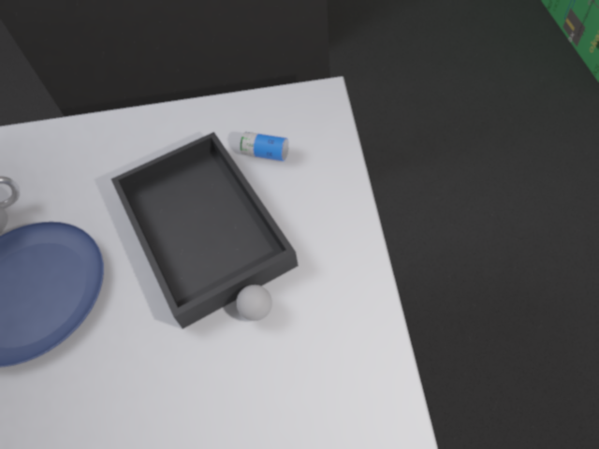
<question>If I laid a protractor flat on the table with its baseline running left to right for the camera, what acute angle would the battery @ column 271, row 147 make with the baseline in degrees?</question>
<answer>16°.</answer>
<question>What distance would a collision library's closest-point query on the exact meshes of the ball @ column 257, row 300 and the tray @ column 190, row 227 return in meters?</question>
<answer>0.005 m.</answer>
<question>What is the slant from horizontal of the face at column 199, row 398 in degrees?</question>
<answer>0°.</answer>
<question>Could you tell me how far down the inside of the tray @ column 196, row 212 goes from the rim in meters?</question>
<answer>0.026 m.</answer>
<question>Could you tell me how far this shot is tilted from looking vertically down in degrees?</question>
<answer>34°.</answer>
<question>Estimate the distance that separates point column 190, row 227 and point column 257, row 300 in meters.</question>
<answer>0.158 m.</answer>
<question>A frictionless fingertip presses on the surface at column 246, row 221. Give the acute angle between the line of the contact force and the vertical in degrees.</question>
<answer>0°.</answer>
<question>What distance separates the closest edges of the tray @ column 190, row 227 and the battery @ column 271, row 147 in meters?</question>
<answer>0.019 m.</answer>
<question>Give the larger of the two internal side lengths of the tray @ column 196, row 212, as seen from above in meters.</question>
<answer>0.217 m.</answer>
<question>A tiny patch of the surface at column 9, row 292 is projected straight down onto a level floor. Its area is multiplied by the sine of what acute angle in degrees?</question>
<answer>90°.</answer>
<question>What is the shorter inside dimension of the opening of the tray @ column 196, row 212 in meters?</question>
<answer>0.137 m.</answer>
